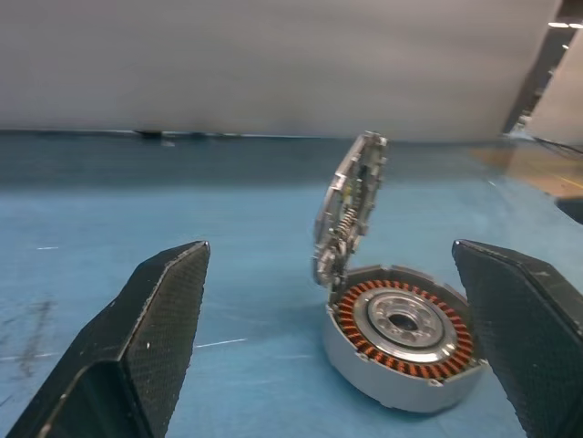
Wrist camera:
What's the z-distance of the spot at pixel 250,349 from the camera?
From the lens, the spot at pixel 250,349 is about 21.6 centimeters away.
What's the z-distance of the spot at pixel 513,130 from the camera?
From the lens, the spot at pixel 513,130 is about 87.1 centimeters away.
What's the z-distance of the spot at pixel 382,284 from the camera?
From the lens, the spot at pixel 382,284 is about 24.0 centimeters away.
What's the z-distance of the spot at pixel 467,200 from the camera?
From the lens, the spot at pixel 467,200 is about 49.2 centimeters away.
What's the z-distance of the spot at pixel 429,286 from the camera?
From the lens, the spot at pixel 429,286 is about 23.7 centimeters away.
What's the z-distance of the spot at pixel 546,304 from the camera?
From the lens, the spot at pixel 546,304 is about 6.6 centimeters away.
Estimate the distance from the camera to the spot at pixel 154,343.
The spot at pixel 154,343 appears at a camera distance of 6.8 centimeters.
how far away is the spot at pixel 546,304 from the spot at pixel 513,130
The Euclidean distance from the spot at pixel 513,130 to the spot at pixel 546,304 measures 97.6 centimeters.
